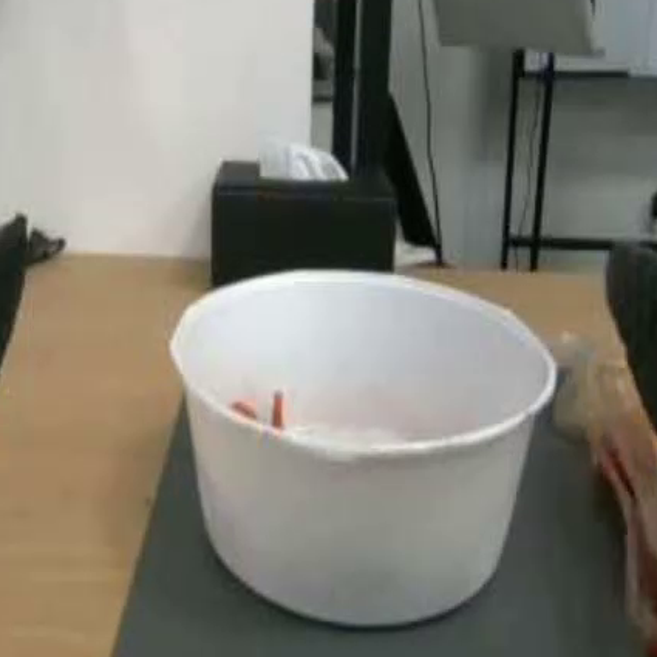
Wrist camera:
What's the bowl's width? Answer: About 19.1 centimetres
What depth does the camera see the bowl at? Answer: About 36.5 centimetres
